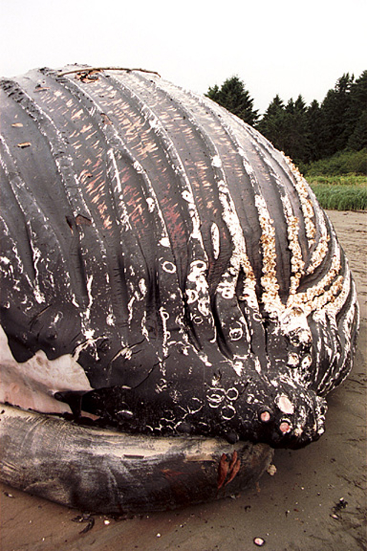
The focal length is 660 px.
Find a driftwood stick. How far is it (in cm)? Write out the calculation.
Position in the image: (105, 69)
Opposite edges: (58, 73), (156, 71)
Apparent size = sqrt((156 - 58)**2 + (73 - 71)**2) = 98 px
True size ~ 51.6 cm
Depth = focal length * true size / apparent size = 660 * 51.6 / 98 = 347.5 cm
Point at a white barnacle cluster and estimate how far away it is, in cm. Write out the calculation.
Position in the image: (268, 259)
Opposite edges: (260, 195), (273, 313)
Apparent size = sqrt((273 - 260)**2 + (313 - 195)**2) = 119 px
True size ~ 53.3 cm
Depth = focal length * true size / apparent size = 660 * 53.3 / 119 = 295.6 cm
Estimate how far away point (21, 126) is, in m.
3.050
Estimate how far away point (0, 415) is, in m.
2.875
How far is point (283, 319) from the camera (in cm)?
286.6
